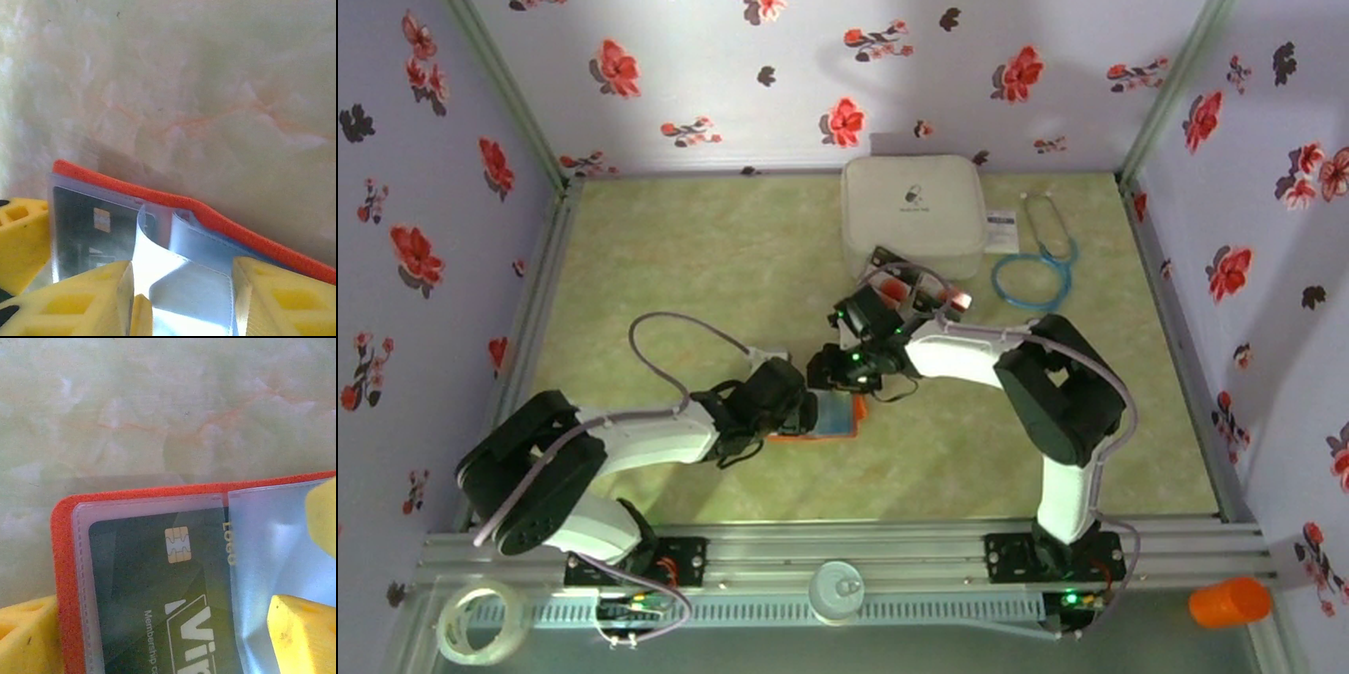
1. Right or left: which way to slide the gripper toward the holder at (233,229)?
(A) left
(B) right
B
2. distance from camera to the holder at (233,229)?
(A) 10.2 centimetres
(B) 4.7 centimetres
A
